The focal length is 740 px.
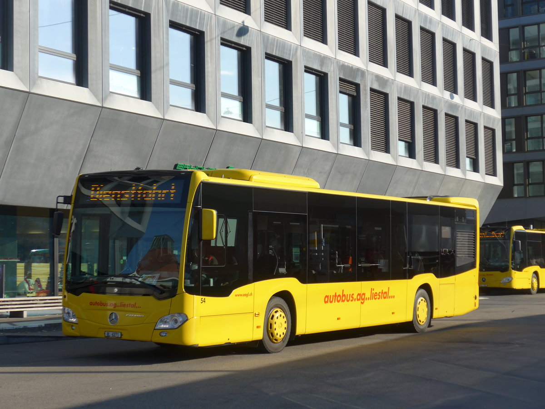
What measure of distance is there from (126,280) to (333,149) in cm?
1564

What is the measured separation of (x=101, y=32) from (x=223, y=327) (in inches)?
388

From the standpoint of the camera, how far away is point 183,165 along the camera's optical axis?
20.0 metres

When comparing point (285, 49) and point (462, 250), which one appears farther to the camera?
point (285, 49)

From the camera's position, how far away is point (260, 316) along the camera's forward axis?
35.9ft

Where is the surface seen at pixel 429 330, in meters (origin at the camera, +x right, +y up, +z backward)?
(3.25, -2.60, -15.42)

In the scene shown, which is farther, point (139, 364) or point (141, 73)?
point (141, 73)

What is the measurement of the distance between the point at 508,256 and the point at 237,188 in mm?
21341

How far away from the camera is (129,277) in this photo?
9.88m

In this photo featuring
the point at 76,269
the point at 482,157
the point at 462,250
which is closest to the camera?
the point at 76,269

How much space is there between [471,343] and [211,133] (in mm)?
10122

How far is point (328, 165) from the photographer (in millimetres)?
25000

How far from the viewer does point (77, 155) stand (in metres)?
17.6

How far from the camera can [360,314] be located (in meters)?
13.2

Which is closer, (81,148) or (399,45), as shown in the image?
(81,148)

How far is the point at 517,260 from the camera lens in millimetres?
29844

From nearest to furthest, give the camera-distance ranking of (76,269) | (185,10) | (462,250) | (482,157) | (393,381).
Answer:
(393,381)
(76,269)
(462,250)
(185,10)
(482,157)

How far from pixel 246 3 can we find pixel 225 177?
12.0 meters

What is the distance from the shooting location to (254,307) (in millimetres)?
10812

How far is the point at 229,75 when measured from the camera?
21344 mm

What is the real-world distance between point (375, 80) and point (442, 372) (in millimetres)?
19136

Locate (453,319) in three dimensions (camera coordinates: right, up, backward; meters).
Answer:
(4.43, -2.80, -18.16)

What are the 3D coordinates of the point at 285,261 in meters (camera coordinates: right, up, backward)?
(0.21, -0.88, -11.55)
